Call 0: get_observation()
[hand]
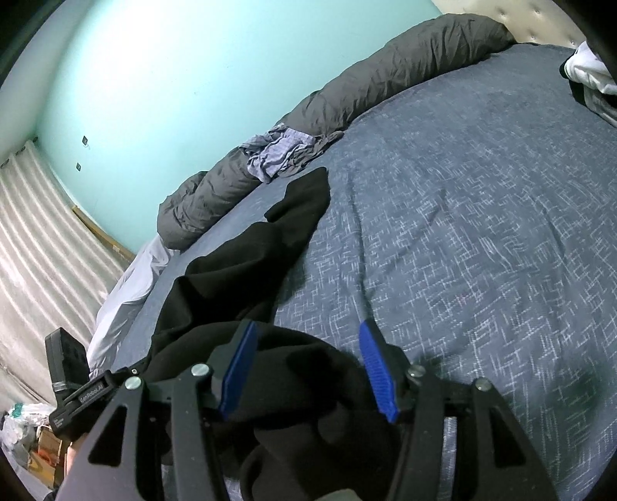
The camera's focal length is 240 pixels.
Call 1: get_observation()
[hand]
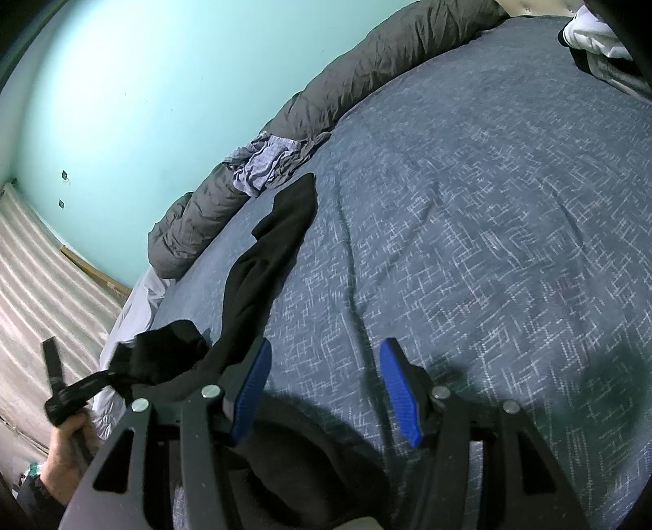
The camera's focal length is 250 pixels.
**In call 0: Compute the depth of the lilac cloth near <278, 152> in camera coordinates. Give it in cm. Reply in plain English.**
The depth of the lilac cloth near <278, 152> is 73.2 cm.

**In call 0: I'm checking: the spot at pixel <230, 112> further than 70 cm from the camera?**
yes

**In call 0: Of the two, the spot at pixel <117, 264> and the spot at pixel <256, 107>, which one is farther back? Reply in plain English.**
Of the spot at pixel <117, 264> and the spot at pixel <256, 107>, the more distant from the viewpoint is the spot at pixel <117, 264>.

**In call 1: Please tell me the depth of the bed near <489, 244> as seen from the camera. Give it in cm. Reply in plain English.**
From where the picture was taken, the bed near <489, 244> is about 15.1 cm away.

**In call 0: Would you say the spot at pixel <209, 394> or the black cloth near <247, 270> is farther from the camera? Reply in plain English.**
Of the spot at pixel <209, 394> and the black cloth near <247, 270>, the one farther from the camera is the black cloth near <247, 270>.

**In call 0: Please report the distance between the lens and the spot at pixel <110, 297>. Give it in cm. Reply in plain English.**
The photo places the spot at pixel <110, 297> at a depth of 110.2 cm.

